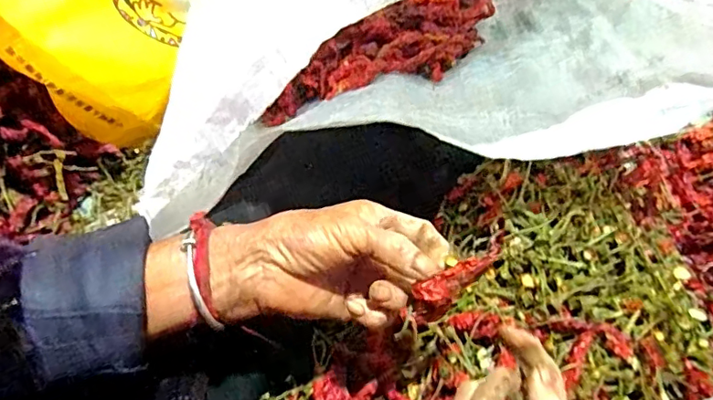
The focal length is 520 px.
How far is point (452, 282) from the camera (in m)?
0.28
